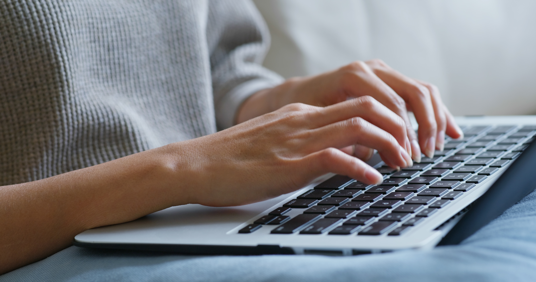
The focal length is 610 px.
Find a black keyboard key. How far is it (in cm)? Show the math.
Pixel: (296, 223)
Edges: (271, 233), (319, 214)
Size in pixels = √((319 − 271)² + (233 − 214)²) = 52 px
Physical size ≈ 3.1 cm
Distance from the camera = focal length × physical size / size in pixels = 610 × 3.1 / 52 = 36.4 cm
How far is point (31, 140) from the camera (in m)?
0.521
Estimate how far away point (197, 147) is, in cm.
42.3
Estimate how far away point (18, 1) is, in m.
0.505
